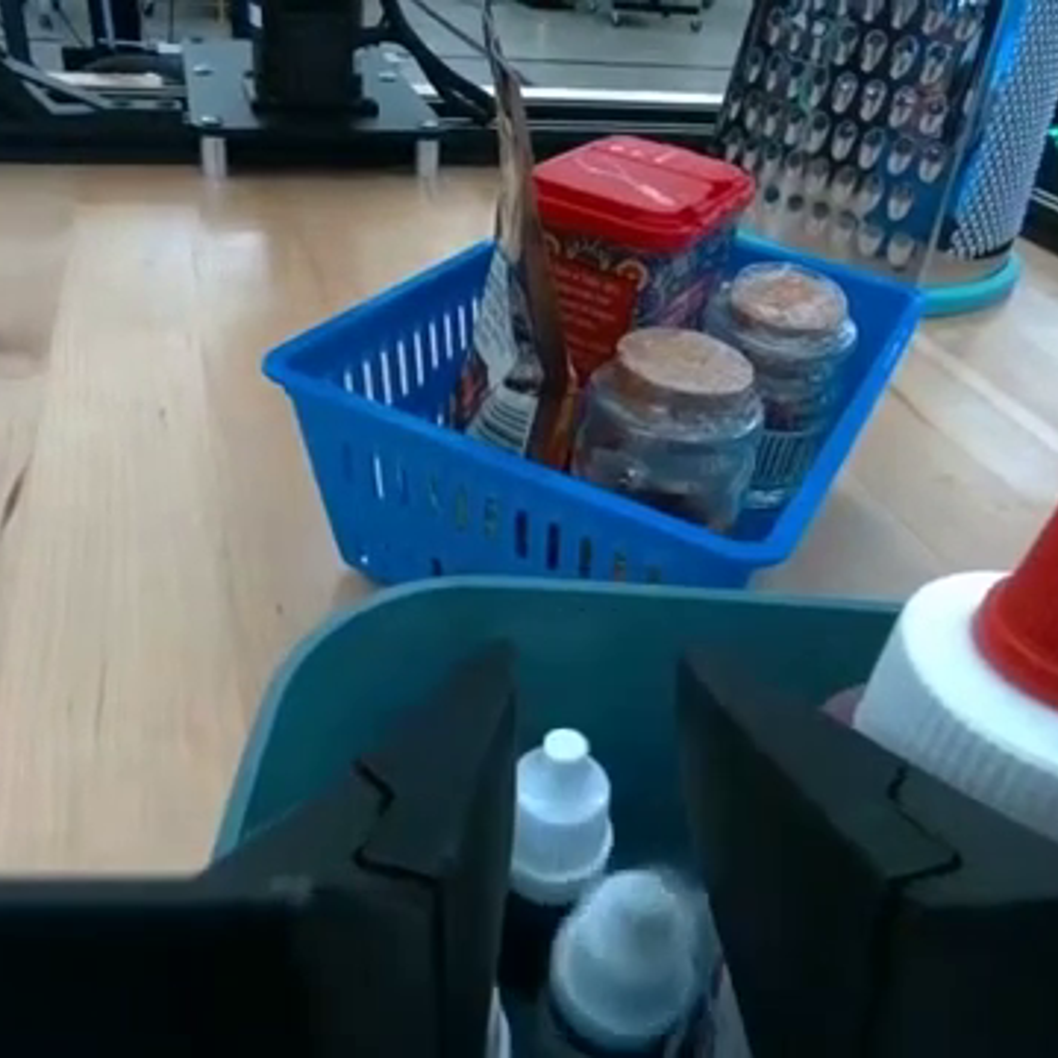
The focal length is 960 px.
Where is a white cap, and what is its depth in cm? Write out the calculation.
Position in the image: (562, 789)
Opposite edges: (558, 905), (570, 729)
Span in pixels = sqrt((570 - 558)^2 + (905 - 729)^2) = 176 px
True span ≈ 2.5 cm
Distance = focal length * true span / span in pixels = 960 * 2.5 / 176 = 13.6 cm
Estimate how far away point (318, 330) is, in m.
0.211
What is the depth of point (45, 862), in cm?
16.5
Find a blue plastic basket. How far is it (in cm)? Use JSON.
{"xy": [445, 504], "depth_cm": 19.4}
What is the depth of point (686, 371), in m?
0.203
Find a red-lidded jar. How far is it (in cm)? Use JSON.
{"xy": [642, 201], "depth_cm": 22.3}
